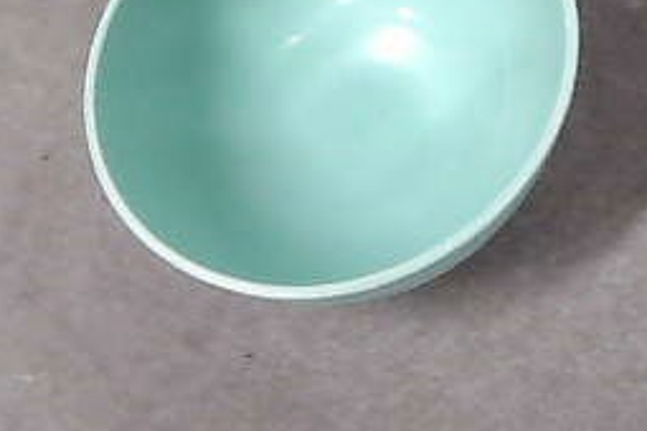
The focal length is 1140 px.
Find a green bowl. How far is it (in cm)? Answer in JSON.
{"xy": [333, 62], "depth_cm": 33.1}
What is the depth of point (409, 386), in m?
0.299
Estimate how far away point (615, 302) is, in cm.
28.8
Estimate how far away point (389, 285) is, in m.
0.262
